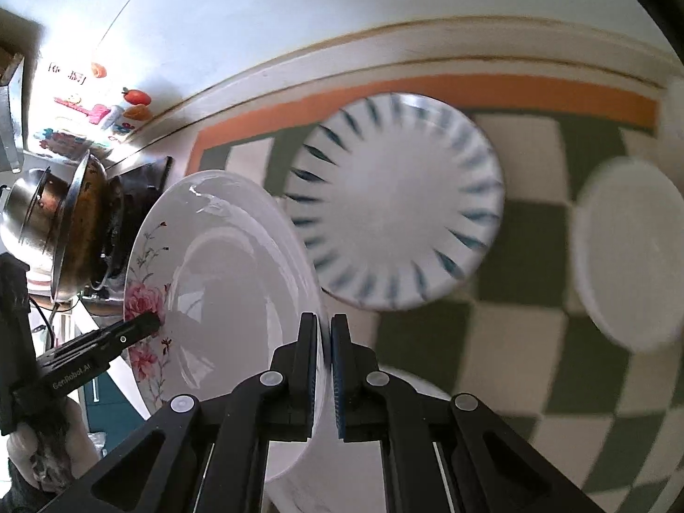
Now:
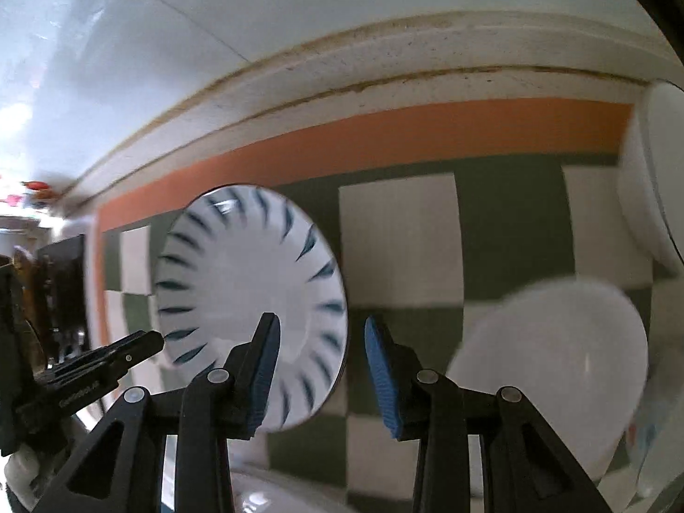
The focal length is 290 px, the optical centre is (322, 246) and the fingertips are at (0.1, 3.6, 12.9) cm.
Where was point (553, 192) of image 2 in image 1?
[615, 144]
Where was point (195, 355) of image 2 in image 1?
[316, 243]
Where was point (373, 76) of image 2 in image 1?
[497, 51]
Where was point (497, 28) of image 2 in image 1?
[581, 36]
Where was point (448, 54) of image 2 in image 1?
[548, 47]
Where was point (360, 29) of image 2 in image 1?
[496, 17]
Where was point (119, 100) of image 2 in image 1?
[289, 16]
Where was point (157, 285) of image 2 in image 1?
[293, 174]
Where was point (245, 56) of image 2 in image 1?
[416, 12]
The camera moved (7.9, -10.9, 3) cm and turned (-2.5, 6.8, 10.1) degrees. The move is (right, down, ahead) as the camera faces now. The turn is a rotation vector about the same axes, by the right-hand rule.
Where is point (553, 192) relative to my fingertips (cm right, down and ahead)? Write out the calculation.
Match in image 1: (615, 144)
Lens distortion: too large to triangulate
Depth by eye ≈ 13.3 cm
Right of the camera ≈ 14.2 cm
Down from the camera ≈ -3.3 cm
Offset = (right, down, depth) − fingertips = (14.2, -3.3, 13.3) − (0.1, 3.6, 12.9) = (14.1, -6.9, 0.4) cm
Between the fingers? no
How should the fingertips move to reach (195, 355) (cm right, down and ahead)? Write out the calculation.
Match in image 1: (316, 243)
Lens distortion: too large to triangulate
Depth by eye ≈ 23.0 cm
Right of the camera ≈ -11.5 cm
Down from the camera ≈ 9.8 cm
Offset = (right, down, depth) − fingertips = (-11.5, 9.8, 23.0) − (0.1, 3.6, 12.9) = (-11.6, 6.2, 10.1) cm
Between the fingers? no
